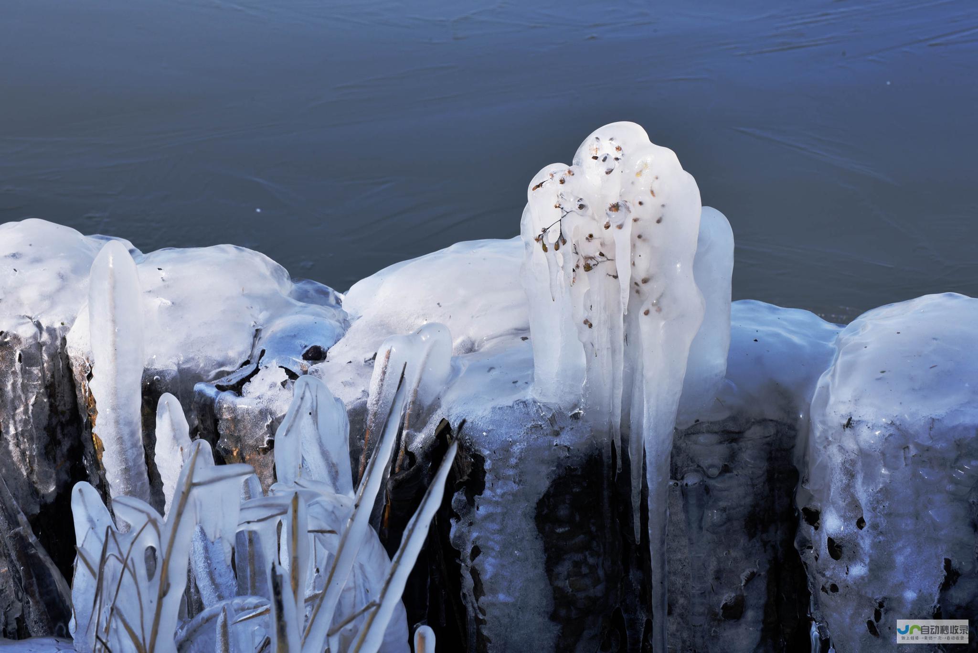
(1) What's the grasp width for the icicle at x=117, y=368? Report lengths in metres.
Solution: 0.05 metres
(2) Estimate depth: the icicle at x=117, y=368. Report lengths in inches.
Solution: 50 inches
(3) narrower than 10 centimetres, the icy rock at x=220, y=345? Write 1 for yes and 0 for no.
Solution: 0
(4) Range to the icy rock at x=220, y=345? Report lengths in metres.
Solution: 1.33 metres
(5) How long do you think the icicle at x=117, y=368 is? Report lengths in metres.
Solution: 0.25 metres
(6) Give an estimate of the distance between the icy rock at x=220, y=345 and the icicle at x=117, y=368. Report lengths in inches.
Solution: 4 inches
